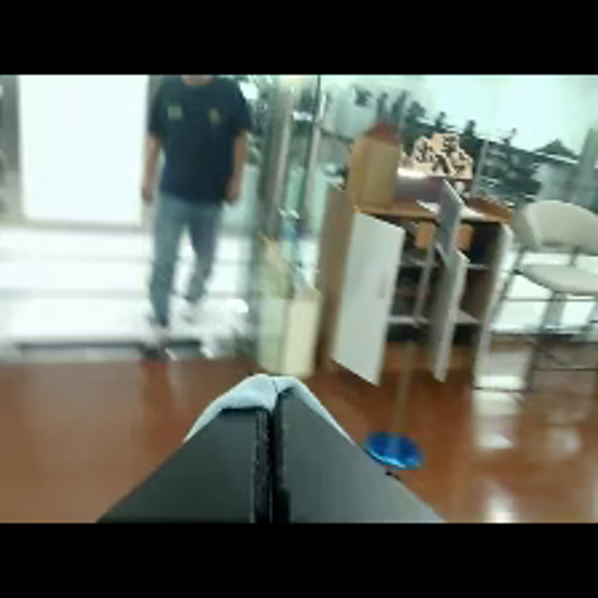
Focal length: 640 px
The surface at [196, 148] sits 2.2 meters from the camera.
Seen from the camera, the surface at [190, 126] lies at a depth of 2.1 meters.
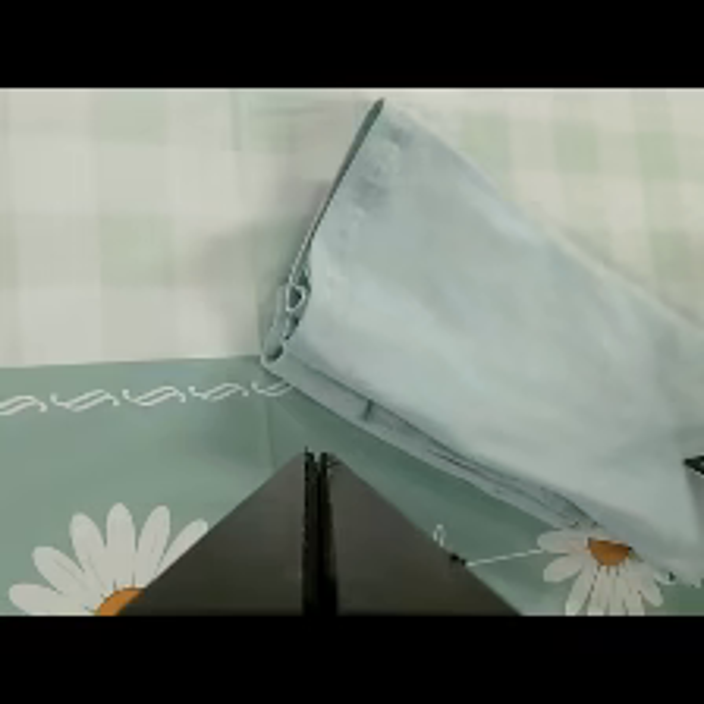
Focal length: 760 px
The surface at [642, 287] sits 0.5 meters from the camera.
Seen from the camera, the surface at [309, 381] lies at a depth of 0.4 meters.
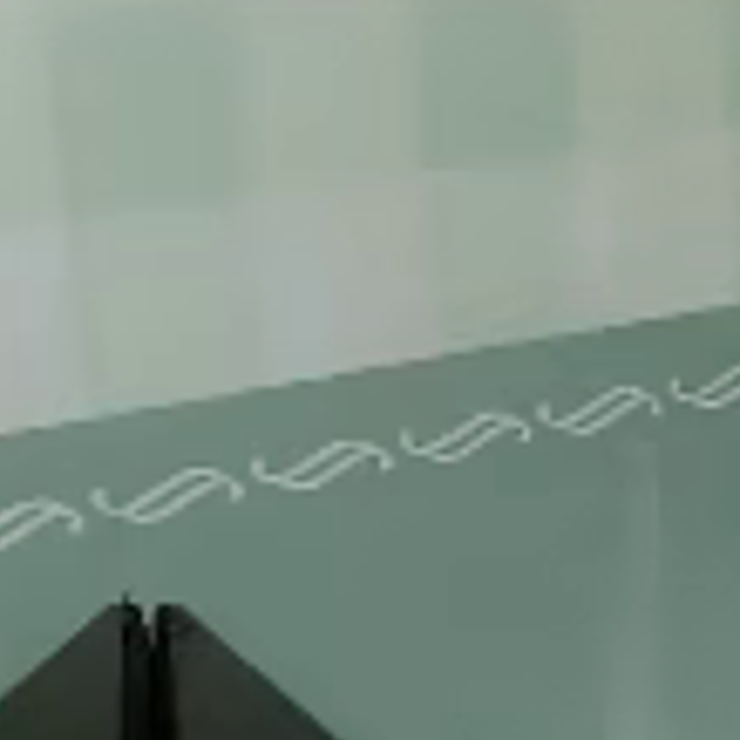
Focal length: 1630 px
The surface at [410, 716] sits 0.4 meters from the camera.
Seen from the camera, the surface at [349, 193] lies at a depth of 0.3 meters.
